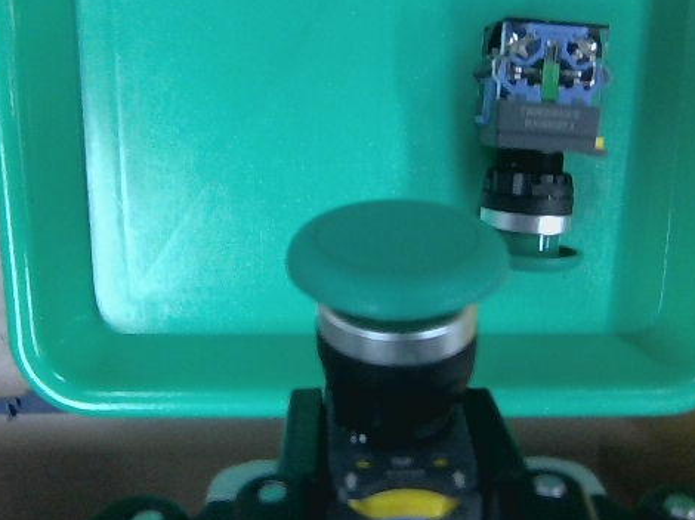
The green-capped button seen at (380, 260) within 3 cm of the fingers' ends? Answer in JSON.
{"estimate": false}

